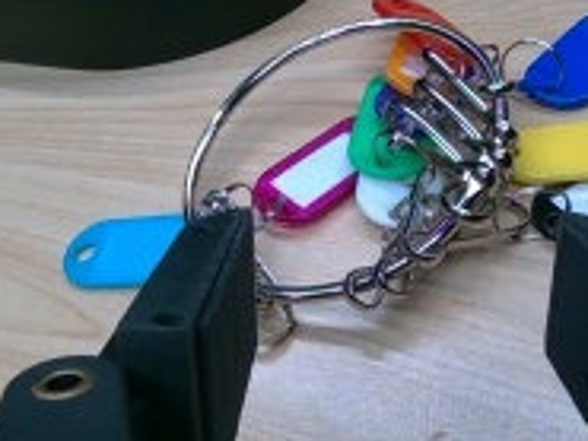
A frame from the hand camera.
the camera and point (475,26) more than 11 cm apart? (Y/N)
Y
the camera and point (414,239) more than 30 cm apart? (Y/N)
N
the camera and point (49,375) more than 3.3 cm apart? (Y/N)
Y
